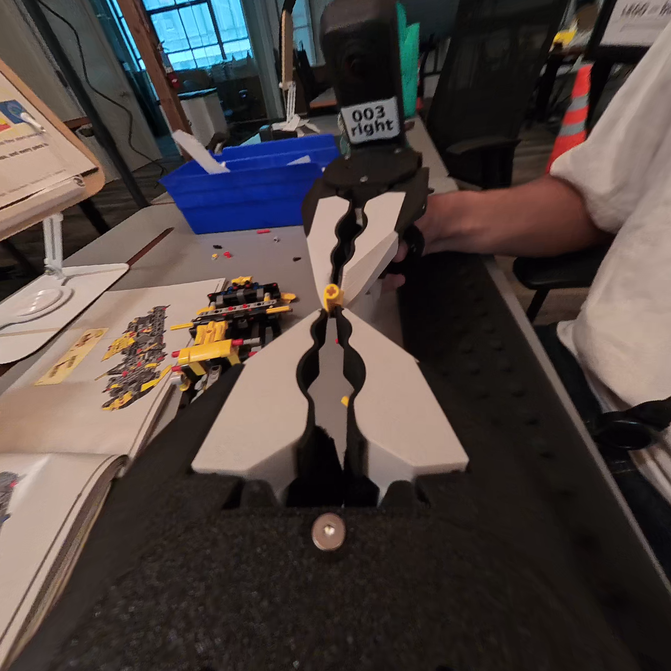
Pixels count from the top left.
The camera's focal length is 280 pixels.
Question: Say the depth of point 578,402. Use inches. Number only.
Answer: 10.3

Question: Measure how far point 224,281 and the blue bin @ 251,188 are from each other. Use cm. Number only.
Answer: 18.4

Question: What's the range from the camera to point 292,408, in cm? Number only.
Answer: 7.8

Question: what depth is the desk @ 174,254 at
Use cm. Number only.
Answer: 50.1

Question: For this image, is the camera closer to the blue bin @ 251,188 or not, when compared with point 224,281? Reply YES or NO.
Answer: NO

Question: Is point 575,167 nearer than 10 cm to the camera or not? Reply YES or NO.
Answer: NO

